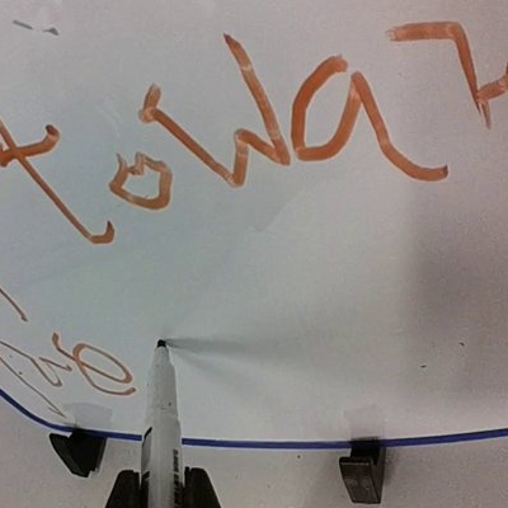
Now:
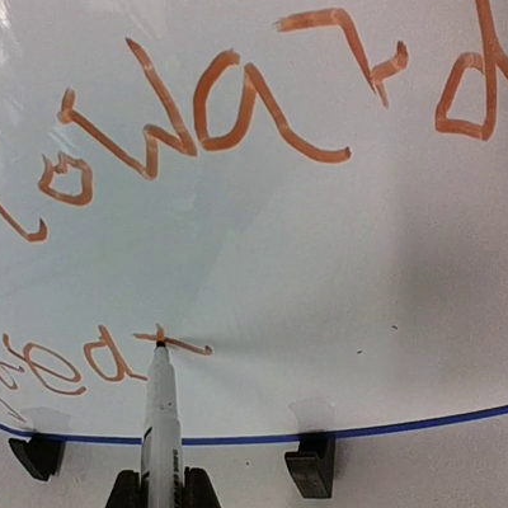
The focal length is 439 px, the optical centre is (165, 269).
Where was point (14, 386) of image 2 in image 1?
[58, 383]
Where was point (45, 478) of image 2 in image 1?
[85, 474]
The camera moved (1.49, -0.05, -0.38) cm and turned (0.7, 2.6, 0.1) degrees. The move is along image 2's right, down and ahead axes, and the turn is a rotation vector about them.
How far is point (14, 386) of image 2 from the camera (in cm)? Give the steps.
Same point in image 1: (58, 383)
Lens distortion: too large to triangulate
Estimated depth ~ 19.4 cm
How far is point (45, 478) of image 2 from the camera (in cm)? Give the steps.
Same point in image 1: (85, 474)
Lens distortion: too large to triangulate
Estimated depth ~ 23.1 cm
